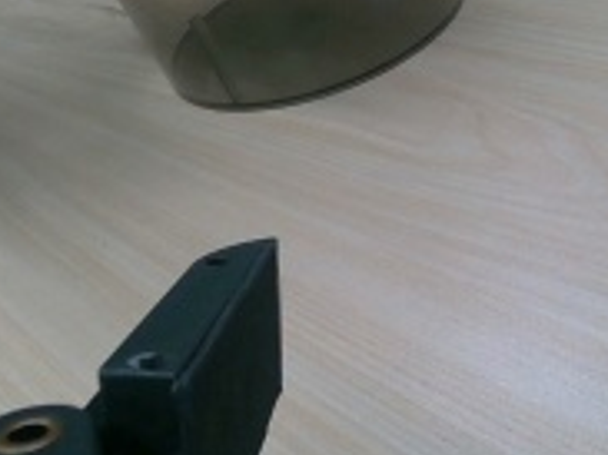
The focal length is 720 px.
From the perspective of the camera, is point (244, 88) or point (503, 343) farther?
point (244, 88)

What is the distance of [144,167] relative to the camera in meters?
0.29

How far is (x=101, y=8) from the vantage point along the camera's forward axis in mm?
455

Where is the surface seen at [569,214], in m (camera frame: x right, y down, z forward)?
(0.075, -0.004, 0.194)

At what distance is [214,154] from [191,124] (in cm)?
2.9

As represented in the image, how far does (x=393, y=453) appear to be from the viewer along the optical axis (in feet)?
0.52

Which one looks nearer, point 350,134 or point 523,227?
point 523,227

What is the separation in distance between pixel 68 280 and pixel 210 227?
5.0cm

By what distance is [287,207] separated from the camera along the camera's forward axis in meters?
0.24

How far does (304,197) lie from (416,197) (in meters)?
0.04

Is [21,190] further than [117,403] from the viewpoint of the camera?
Yes

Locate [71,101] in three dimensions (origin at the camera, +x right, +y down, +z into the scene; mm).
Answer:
(-108, -60, 365)

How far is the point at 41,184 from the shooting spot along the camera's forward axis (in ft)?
1.02

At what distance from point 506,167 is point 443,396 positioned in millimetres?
84

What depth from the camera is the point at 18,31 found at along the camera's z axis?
0.47m

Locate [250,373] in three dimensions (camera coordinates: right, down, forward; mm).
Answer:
(-6, 18, 91)

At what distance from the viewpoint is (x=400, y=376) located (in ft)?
0.57

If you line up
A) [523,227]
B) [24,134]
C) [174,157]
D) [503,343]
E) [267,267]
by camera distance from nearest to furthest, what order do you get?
1. [267,267]
2. [503,343]
3. [523,227]
4. [174,157]
5. [24,134]

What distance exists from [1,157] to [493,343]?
0.826ft

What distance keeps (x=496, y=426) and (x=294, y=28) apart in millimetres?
174

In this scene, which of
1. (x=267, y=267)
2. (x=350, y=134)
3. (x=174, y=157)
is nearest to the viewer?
(x=267, y=267)

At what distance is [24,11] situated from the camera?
0.50m

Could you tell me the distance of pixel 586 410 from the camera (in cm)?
14.9
